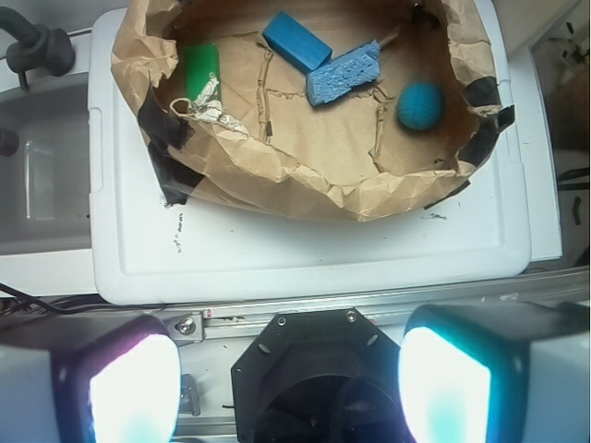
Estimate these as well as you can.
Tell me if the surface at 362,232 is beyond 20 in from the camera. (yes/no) no
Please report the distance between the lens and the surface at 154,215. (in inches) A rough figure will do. 11 in
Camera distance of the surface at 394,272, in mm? 281 mm
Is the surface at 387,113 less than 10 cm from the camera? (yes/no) no
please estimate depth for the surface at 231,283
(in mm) 282 mm
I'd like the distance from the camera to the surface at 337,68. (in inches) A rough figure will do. 10 in
